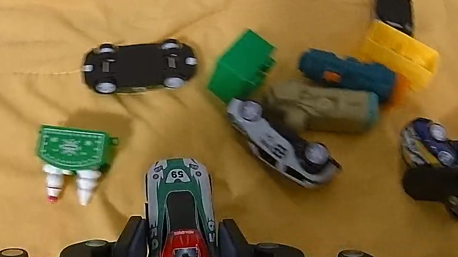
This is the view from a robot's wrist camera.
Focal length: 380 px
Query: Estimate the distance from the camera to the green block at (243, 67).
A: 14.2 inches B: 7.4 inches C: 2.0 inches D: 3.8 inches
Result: B: 7.4 inches
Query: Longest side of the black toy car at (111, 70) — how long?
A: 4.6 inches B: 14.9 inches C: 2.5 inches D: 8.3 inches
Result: C: 2.5 inches
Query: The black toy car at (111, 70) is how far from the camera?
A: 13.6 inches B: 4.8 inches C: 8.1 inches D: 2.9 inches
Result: C: 8.1 inches
